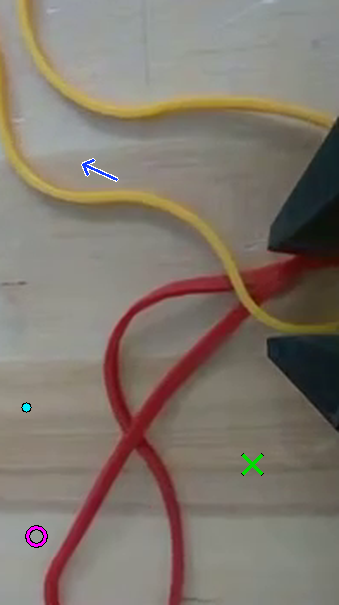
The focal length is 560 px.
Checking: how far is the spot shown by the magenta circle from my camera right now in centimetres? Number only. 11.6
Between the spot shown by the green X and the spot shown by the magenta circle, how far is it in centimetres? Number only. 4.9
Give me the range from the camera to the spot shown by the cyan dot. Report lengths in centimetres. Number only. 11.6
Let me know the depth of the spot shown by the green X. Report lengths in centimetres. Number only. 10.2
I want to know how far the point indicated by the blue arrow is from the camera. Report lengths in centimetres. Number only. 11.3
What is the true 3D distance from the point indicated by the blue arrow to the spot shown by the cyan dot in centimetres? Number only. 5.0
